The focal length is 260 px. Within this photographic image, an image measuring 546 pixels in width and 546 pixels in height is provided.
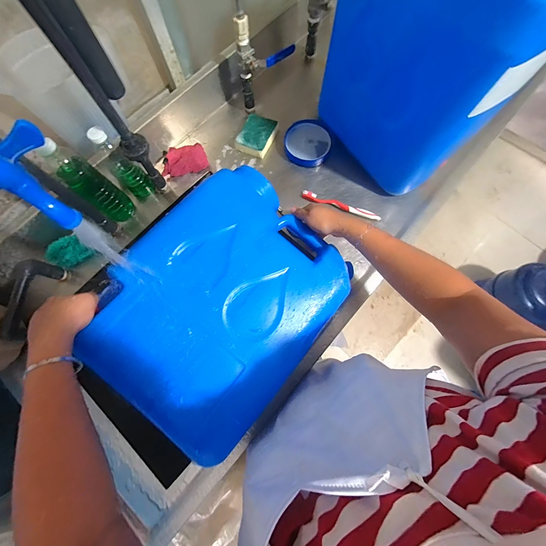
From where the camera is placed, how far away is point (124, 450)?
19.86 inches

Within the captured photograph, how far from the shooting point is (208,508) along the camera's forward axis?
662mm

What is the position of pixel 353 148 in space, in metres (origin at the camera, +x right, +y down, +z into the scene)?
(0.189, -0.291, 0.612)

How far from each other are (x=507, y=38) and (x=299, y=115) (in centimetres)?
71.9

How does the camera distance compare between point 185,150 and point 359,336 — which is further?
point 359,336

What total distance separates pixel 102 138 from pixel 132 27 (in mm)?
282

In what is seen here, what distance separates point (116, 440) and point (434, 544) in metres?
0.55

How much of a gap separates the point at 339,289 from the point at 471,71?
0.35 m

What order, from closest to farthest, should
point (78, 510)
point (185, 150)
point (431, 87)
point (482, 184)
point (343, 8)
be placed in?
point (78, 510) → point (431, 87) → point (343, 8) → point (185, 150) → point (482, 184)

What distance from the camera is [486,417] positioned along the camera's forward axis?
0.21 metres

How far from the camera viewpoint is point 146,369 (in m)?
0.36

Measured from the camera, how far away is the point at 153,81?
65.8 cm

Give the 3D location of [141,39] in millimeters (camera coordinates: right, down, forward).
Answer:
(-294, -522, 583)

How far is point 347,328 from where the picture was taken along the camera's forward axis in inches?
55.60

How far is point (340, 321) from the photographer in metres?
0.55

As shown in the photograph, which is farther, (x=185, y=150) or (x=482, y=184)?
(x=482, y=184)

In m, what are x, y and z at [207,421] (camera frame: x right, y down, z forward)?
(-0.089, 0.199, 0.357)

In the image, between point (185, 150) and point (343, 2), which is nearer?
point (343, 2)

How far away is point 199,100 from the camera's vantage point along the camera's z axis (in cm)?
64.2

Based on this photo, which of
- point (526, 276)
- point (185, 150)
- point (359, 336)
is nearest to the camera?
point (185, 150)

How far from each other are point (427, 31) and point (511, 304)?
1225 mm

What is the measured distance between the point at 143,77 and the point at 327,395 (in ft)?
2.60

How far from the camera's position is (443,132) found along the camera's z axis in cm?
45.0
